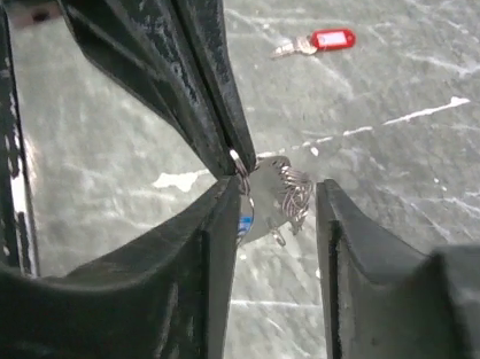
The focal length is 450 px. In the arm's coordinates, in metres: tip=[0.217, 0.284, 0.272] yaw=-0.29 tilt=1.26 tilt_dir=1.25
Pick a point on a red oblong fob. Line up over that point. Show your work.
Red oblong fob: pixel (326, 39)
Where the gripper would land: (259, 259)
Error right in the image ≈ 0.063 m
Error up in the image ≈ 0.223 m
Image right, in the arm's axes = (cos(yaw), sin(yaw)) = (cos(-0.29), sin(-0.29)) = (0.958, -0.286)
Image up, in the arm's axes = (-sin(yaw), cos(yaw)) = (0.286, 0.958)
Move = error right × image right + error up × image up = 0.063 × (0.958, -0.286) + 0.223 × (0.286, 0.958) = (0.124, 0.196) m
New position = tip + move = (0.217, 0.284) + (0.124, 0.196) = (0.341, 0.480) m
Length of the move = √(0.124² + 0.196²) = 0.232 m
Lined up before the move (within 0.02 m)? 0.232 ≥ 0.02, so no
